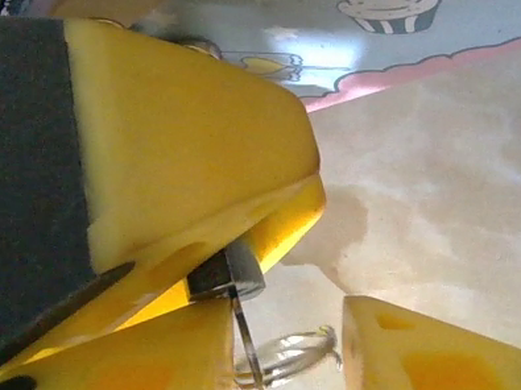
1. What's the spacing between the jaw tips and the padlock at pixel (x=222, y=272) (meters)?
0.016 m.
